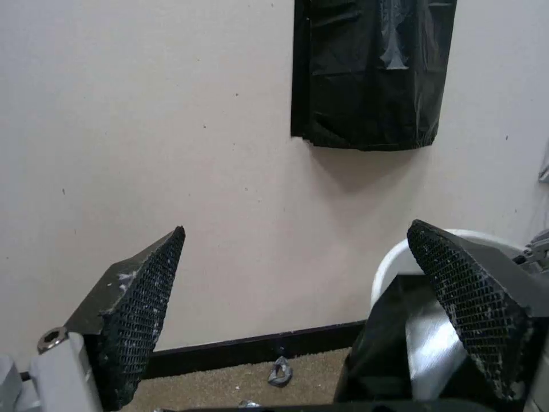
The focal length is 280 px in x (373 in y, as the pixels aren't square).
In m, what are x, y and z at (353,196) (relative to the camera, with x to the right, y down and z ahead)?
(0.168, -0.020, 0.587)

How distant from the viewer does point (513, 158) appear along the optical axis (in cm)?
61.8

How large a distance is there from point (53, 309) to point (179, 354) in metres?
0.263

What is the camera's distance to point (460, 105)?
56.7 centimetres

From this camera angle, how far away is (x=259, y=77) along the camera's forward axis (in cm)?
50.2

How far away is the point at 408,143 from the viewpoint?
484mm

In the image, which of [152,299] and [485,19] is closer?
[152,299]

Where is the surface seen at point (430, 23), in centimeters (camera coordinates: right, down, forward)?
(25.6, -22.8, 45.2)

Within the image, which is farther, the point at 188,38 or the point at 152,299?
the point at 188,38

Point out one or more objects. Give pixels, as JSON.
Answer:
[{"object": "bin", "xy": [394, 261]}]

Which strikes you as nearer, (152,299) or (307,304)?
(152,299)

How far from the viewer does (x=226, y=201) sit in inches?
21.82

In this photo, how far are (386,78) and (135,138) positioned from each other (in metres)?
0.437

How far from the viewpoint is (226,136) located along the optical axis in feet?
1.711

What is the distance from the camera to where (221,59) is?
19.14 inches

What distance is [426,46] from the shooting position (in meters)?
0.453

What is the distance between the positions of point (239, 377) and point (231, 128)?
422 mm

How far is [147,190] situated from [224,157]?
0.504 feet
